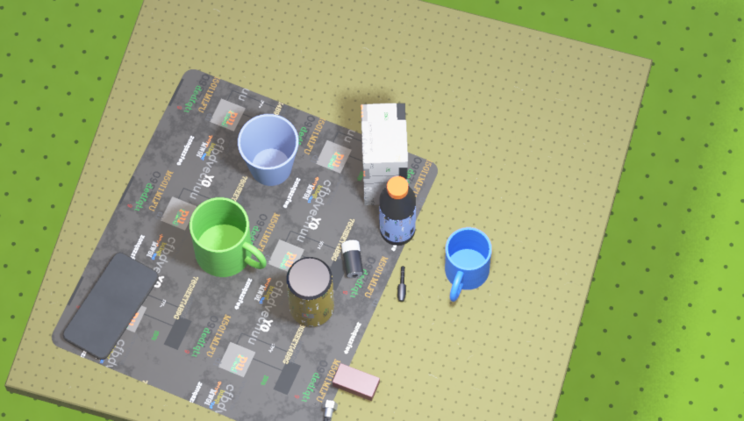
Work out how far the bottle located at (397, 212) is from the plug located at (402, 286). Give it in cm. Reply in plain English. -> From the bottle located at (397, 212) to the plug located at (402, 286) it is 13 cm.
How far away from the viewer does the box located at (382, 147) sit? Give it in cm. Reply in plain English. -> The box located at (382, 147) appears at a camera distance of 382 cm.
Is the separation between the bottle located at (397, 212) and the camera under 840 cm? Return a boolean. -> True
Estimate the camera's range to the spot at (478, 249). Give it in cm. Reply in plain English. -> The spot at (478, 249) is at a depth of 392 cm.
